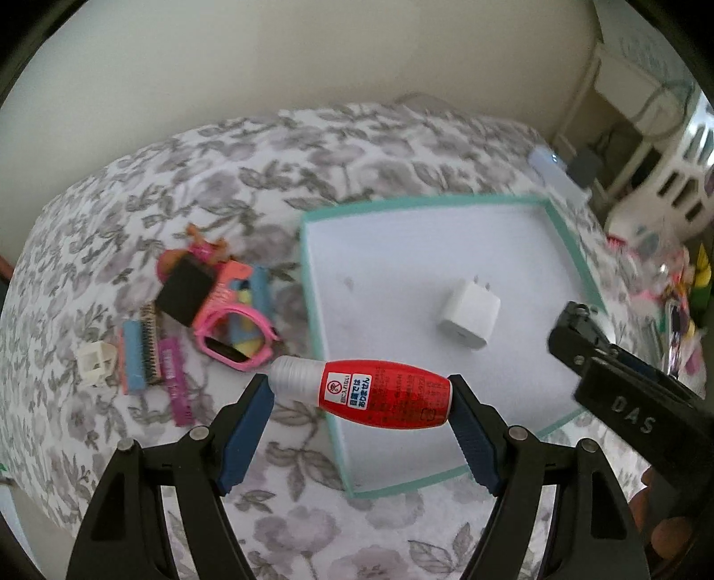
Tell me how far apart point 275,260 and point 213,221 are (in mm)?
99

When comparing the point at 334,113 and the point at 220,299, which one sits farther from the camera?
the point at 334,113

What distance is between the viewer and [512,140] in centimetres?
34.7

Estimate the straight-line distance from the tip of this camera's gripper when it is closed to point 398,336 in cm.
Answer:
9.3

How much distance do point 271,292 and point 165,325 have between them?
4.49 inches

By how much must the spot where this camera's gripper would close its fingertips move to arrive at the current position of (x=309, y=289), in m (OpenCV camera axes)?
(-0.034, -0.047, 0.070)

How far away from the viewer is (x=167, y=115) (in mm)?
326

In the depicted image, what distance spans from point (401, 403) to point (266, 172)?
0.304 metres

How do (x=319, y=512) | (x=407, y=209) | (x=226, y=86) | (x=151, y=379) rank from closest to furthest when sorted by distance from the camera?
(x=319, y=512) < (x=151, y=379) < (x=407, y=209) < (x=226, y=86)

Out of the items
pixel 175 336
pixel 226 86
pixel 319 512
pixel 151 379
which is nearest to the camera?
pixel 319 512

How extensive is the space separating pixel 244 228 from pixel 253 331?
119 millimetres

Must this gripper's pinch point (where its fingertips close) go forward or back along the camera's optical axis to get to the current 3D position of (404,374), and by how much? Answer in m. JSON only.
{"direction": "back", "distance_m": 0.026}

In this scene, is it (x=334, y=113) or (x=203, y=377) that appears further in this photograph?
(x=334, y=113)

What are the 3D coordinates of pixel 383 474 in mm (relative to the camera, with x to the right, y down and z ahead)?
(20, 124, 175)

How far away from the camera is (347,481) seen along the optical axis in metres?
0.155

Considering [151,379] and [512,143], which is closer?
[151,379]

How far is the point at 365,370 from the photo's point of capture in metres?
0.104

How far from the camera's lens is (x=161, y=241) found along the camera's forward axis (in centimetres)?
25.5

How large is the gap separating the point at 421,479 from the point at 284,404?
116mm

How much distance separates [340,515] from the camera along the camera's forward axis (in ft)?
0.533

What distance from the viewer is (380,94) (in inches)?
14.69

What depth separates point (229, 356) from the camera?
0.632 ft

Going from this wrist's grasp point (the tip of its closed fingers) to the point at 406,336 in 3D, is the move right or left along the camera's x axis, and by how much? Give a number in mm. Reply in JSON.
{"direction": "right", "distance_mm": 41}

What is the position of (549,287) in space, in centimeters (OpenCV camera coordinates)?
(20.4, -2.0, 23.7)

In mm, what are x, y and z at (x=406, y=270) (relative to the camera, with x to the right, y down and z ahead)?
(44, -32, 239)

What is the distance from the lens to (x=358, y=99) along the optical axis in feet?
1.253

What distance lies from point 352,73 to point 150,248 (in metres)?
0.406
